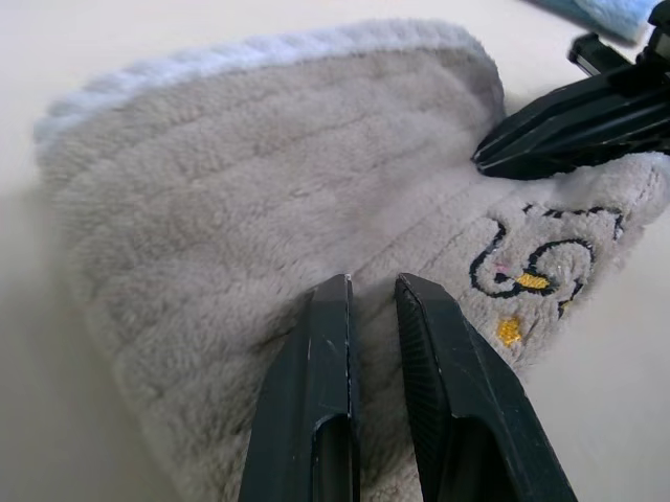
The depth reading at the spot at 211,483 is 6.9 cm.
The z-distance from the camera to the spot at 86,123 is 9.1 cm.
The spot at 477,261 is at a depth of 11.4 cm.
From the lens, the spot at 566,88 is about 15.4 cm away.
